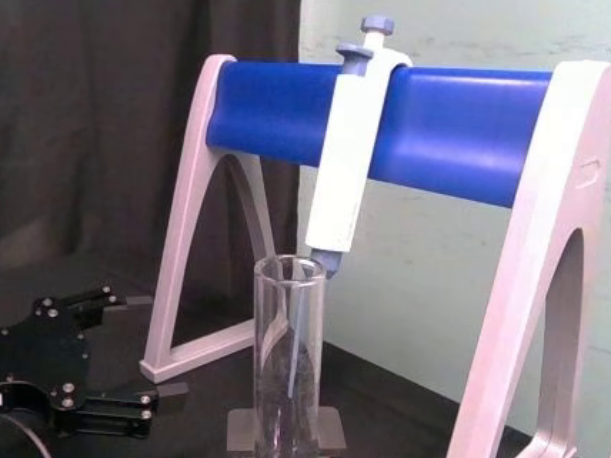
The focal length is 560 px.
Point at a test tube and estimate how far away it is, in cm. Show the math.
Location: (284, 353)
Endpoints: (254, 398), (317, 398)
Apparent size = 317 - 254 = 63 px
Physical size ≈ 1.6 cm
Depth = focal length × physical size / apparent size = 560 × 1.6 / 63 = 14.2 cm
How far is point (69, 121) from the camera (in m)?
0.73
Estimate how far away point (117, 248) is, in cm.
82.1
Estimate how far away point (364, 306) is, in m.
0.91
